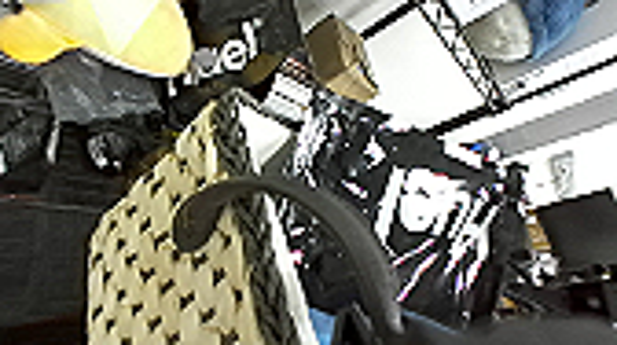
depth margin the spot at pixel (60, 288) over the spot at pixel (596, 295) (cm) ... 46.8
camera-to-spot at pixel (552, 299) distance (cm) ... 38.2
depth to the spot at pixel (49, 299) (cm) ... 81.4
